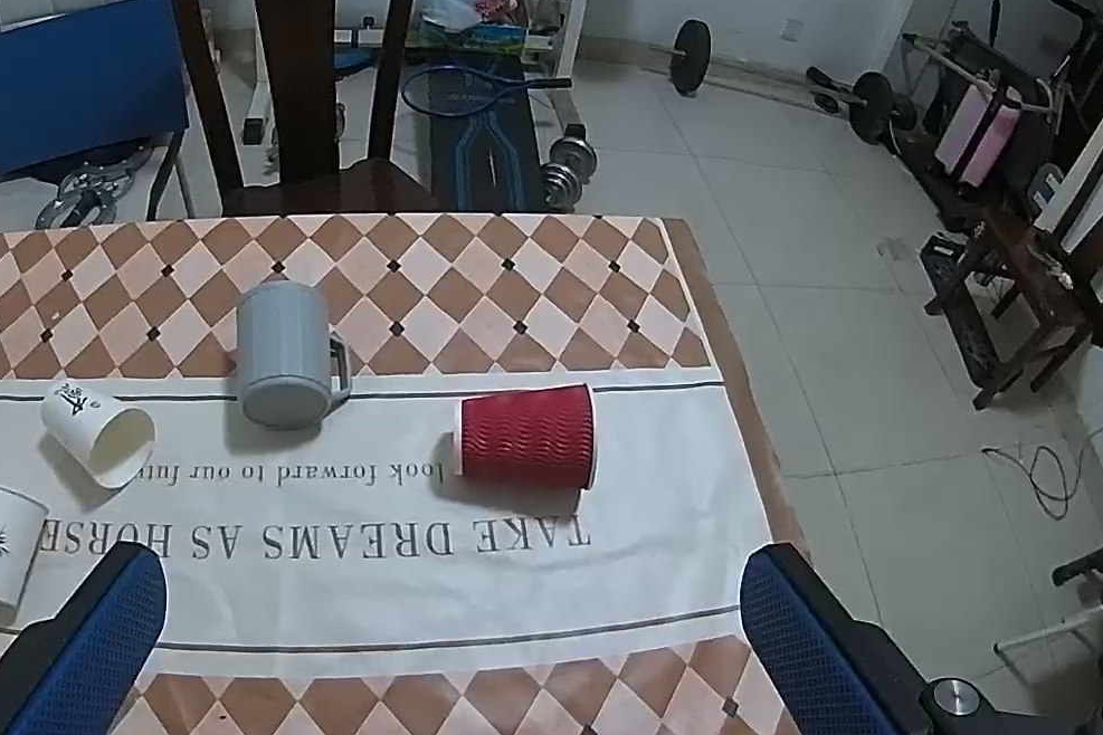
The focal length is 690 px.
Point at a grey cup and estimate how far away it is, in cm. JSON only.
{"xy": [293, 371], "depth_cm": 51.4}
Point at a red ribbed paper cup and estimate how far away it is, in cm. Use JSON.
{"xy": [523, 437], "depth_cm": 50.8}
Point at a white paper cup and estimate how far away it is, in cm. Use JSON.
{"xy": [95, 427], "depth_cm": 47.2}
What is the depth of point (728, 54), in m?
2.425
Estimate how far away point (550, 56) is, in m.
2.103
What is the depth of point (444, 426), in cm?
58.1
